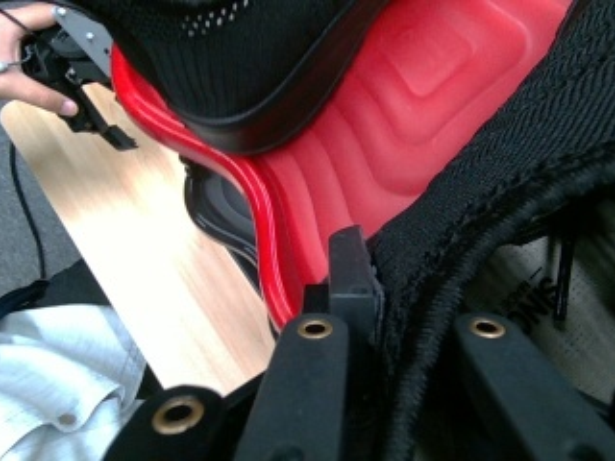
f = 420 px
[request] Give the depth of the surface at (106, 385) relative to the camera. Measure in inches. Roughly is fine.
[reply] Around 19 in
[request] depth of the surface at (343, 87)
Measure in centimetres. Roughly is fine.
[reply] Around 23 cm
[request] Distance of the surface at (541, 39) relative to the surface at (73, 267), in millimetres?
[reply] Around 654 mm
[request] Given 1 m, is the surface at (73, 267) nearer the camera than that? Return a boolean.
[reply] True
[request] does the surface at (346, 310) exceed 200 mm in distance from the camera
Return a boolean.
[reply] False
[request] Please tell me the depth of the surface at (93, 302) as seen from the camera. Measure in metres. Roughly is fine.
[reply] Around 0.59 m
